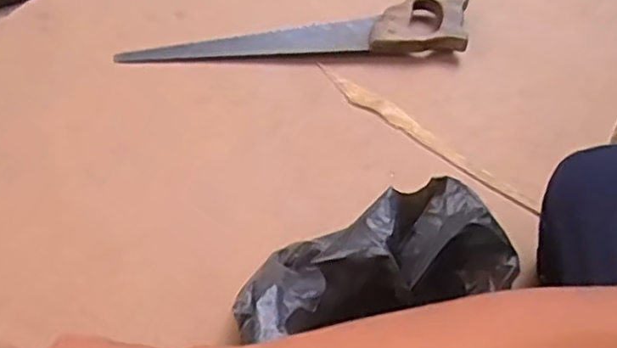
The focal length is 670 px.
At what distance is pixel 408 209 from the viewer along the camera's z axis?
1.640ft

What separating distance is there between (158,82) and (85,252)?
212 mm

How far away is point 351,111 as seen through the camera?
2.363ft

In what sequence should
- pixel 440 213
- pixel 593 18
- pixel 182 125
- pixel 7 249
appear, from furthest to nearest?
pixel 593 18, pixel 182 125, pixel 7 249, pixel 440 213

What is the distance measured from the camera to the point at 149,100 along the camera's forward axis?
27.08 inches

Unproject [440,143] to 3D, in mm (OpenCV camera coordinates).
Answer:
(137, -31, 708)

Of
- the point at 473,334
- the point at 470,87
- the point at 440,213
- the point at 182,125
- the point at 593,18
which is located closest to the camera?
the point at 473,334

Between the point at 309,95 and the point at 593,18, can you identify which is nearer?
the point at 309,95

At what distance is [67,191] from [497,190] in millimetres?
416

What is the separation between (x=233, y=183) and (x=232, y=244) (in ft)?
0.226

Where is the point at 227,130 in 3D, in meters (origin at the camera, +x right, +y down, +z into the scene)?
(-0.083, -0.044, 0.677)

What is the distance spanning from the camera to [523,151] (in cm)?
73.7

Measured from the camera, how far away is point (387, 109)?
28.29 inches

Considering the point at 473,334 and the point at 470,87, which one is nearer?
the point at 473,334

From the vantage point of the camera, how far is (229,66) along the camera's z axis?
0.728 m

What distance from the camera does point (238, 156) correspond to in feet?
2.172

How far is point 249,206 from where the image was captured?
627 millimetres

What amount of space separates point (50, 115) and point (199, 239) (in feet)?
0.727

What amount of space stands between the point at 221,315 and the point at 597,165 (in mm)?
325

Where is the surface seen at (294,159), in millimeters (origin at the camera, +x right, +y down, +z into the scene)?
(-14, -15, 673)

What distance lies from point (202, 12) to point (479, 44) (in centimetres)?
34.0

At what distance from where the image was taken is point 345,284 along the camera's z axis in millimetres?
502

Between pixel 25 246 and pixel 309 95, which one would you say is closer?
pixel 25 246
